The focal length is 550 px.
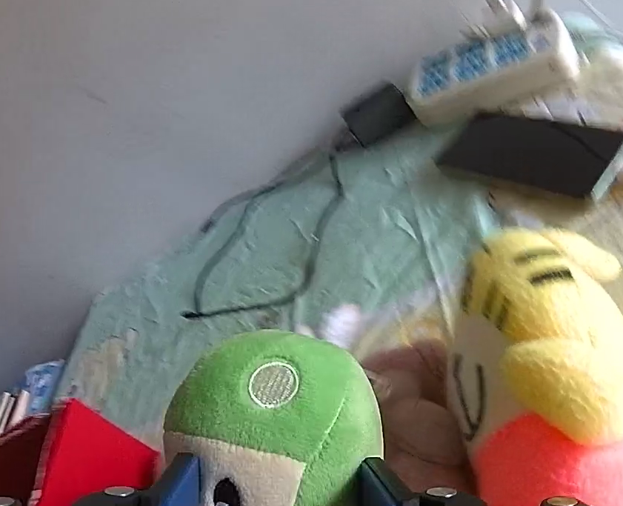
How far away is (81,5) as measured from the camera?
54.4 centimetres

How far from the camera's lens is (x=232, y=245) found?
62.4 cm

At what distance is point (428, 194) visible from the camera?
457 mm

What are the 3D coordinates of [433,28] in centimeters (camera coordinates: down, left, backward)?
(-24.3, -13.1, -55.3)

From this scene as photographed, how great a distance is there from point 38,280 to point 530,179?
728 mm

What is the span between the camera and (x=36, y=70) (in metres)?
0.590

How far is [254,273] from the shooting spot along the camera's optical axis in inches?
21.79

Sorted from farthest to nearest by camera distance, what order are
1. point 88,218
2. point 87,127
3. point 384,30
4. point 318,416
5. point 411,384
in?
point 88,218, point 87,127, point 384,30, point 411,384, point 318,416

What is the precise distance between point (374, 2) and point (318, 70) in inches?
3.92

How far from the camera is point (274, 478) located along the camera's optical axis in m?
0.125

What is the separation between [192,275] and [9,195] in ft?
1.037

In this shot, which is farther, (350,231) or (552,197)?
(350,231)

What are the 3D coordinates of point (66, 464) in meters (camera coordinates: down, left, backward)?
(0.123, 0.147, -0.291)

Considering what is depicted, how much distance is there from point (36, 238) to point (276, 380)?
73.1 cm

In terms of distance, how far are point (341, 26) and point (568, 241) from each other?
0.428 metres

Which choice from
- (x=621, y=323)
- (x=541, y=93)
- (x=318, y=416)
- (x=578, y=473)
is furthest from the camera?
(x=541, y=93)

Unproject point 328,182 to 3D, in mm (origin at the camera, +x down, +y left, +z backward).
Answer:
(-74, -18, -581)

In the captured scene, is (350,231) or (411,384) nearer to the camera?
(411,384)

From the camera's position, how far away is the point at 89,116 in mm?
632

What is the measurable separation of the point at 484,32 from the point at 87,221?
1.834 feet

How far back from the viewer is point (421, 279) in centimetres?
39.4

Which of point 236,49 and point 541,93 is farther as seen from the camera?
point 236,49

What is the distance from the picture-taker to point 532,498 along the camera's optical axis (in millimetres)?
161
